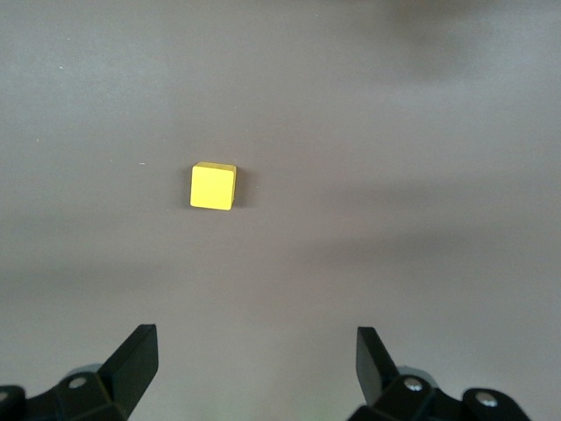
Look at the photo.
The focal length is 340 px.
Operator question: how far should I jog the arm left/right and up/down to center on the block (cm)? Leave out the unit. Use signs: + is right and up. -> (-7.0, +6.2)
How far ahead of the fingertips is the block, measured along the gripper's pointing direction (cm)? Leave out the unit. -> 25.2
